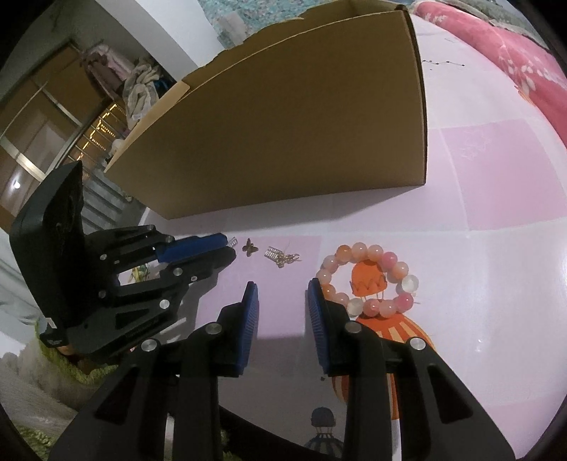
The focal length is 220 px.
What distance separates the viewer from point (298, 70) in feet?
0.24

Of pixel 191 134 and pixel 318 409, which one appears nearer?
pixel 318 409

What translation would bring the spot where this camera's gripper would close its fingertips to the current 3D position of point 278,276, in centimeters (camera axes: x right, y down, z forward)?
(-0.3, -0.8, 1.8)

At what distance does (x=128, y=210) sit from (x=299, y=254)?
233.2 cm

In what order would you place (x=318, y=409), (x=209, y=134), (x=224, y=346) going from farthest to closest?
(x=209, y=134) → (x=318, y=409) → (x=224, y=346)

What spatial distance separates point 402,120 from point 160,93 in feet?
6.95

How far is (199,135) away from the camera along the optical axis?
0.12 metres

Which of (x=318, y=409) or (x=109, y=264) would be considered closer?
(x=318, y=409)

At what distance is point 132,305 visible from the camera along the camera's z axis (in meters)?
0.11

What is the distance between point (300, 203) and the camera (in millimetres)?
167

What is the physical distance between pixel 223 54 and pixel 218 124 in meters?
0.23

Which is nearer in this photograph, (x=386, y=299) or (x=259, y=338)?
(x=386, y=299)

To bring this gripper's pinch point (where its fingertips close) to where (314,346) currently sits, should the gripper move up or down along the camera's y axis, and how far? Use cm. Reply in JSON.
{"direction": "down", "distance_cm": 2.8}

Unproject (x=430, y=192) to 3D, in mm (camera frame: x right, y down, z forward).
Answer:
(98, -28, 117)

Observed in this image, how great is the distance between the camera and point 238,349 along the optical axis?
71mm

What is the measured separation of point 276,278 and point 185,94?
1.070 ft

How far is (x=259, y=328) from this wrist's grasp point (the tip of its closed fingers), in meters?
0.03

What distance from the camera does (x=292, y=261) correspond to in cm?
14.7

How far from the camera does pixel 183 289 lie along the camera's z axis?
137 millimetres

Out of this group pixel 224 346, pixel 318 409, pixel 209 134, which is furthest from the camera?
pixel 209 134

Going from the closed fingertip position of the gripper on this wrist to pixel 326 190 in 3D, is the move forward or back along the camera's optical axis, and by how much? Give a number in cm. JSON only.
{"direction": "forward", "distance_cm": 2.4}

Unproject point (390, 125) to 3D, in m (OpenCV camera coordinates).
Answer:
(0.054, -0.054, 0.089)

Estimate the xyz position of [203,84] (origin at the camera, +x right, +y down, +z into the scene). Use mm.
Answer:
(-37, -72, 82)

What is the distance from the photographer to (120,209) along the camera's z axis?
1.95 m

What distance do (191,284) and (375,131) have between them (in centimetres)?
18.8

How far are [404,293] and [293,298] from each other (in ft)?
0.22

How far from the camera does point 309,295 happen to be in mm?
120
